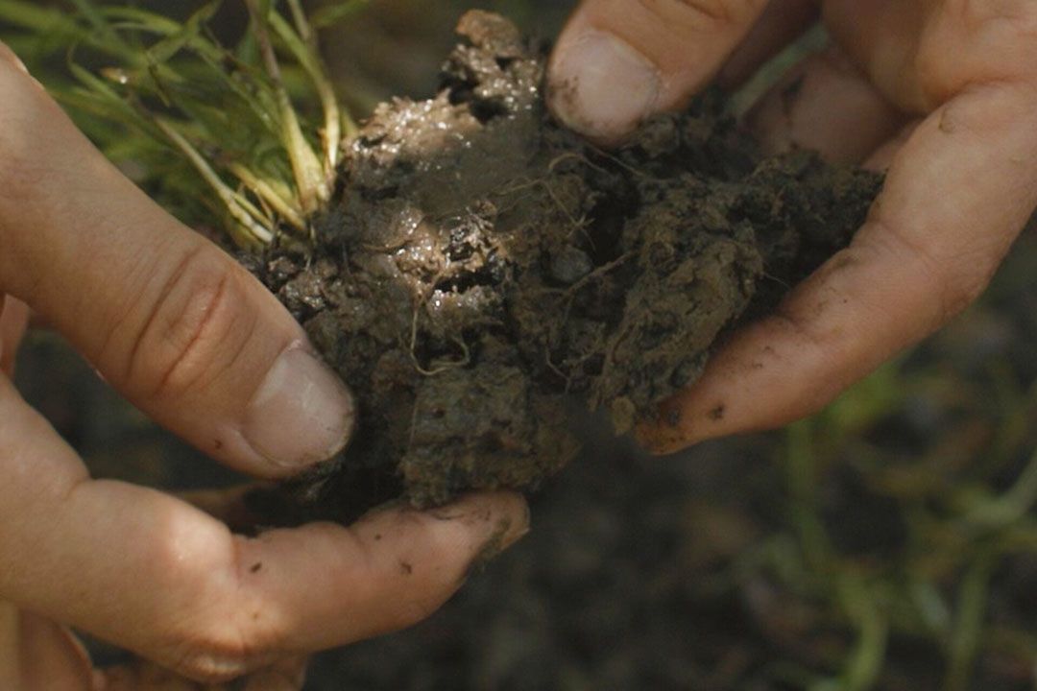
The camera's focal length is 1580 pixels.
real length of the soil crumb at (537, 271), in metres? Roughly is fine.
0.09 m
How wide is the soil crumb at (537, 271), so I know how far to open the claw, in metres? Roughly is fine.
0.06 m
